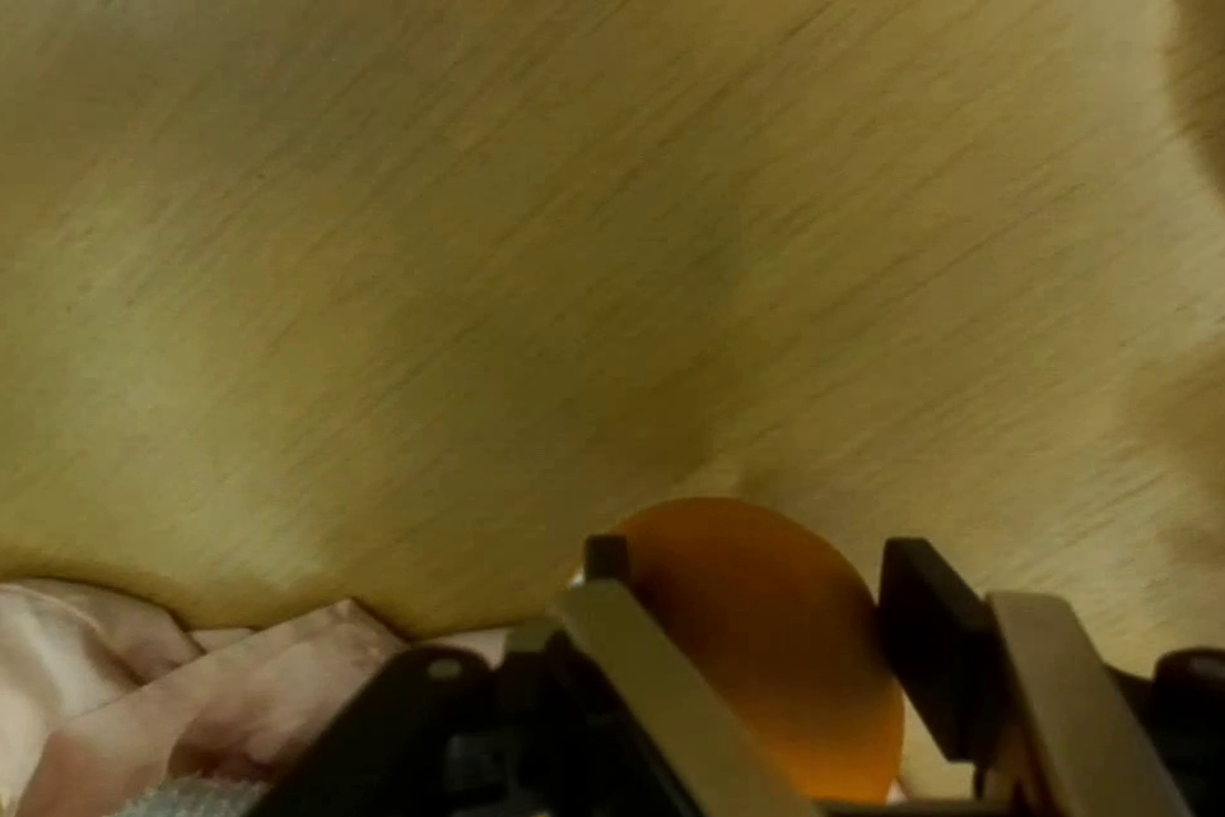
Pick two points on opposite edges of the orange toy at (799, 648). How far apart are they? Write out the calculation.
True size ~ 5.9 cm
Endpoints: (677, 501), (898, 767)
Size in the image = sqrt((898 - 677)**2 + (767 - 501)**2) = 346 px
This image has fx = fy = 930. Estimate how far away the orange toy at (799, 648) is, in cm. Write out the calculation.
Depth = focal length * true size / size in the image = 930 * 5.9 / 346 = 15.9 cm
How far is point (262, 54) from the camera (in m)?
0.210
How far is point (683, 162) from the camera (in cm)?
20.8
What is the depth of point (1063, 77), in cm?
19.1
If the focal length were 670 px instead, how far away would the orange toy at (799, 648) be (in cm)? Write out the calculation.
Depth = focal length * true size / size in the image = 670 * 5.9 / 346 = 11.4 cm
